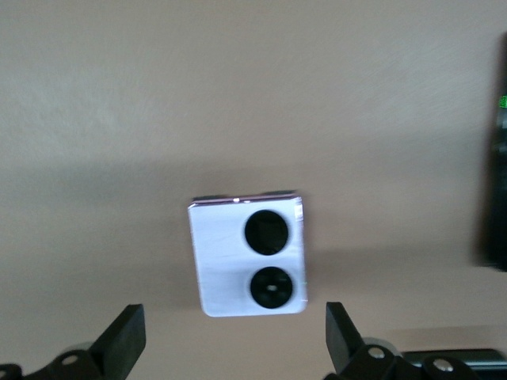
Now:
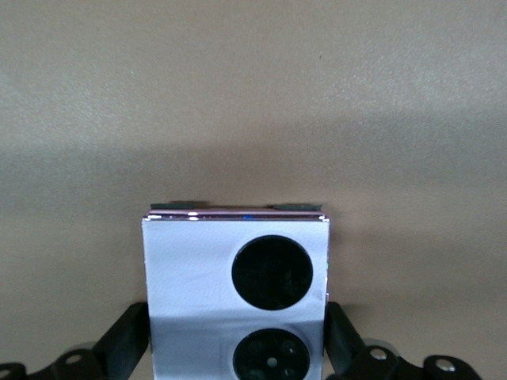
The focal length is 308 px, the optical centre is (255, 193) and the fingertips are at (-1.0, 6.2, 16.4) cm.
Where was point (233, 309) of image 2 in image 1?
[246, 256]
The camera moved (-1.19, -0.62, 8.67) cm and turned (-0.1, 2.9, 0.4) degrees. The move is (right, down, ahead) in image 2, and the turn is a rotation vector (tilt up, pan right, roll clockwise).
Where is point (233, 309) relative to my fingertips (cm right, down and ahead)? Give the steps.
Same point in image 1: (246, 256)
Lens distortion: small
With the camera's turn undone = (246, 256) rotated by (0.1, -2.9, -0.4) degrees = (231, 256)
Parallax in y = 256 − 309 = -53 px
Pixels from centre = 256 − 193 = 63 px
Depth = (focal length × move down − pixels from centre × move ahead) ÷ parallax = (308 × (-0.62) − 63 × 8.67) ÷ (-53) = (-190.96 − 546.21) ÷ (-53) = -737.17 ÷ (-53) = 13.9 cm
Right of the camera = (x − centre x) × depth ÷ focal length = (233 − 255) × 13.9 ÷ 308 = -1.0 cm
Down from the camera = (y − centre y) × depth ÷ focal length = (309 − 193) × 13.9 ÷ 308 = 5.2 cm
From the fingertips = (right, down, depth) − fingertips = (-1.0, 5.2, 13.9) − (-1.0, 6.2, 16.4) = (0.0, -1.0, -2.5) cm
If I closed now, would that point be between the fingertips? maybe
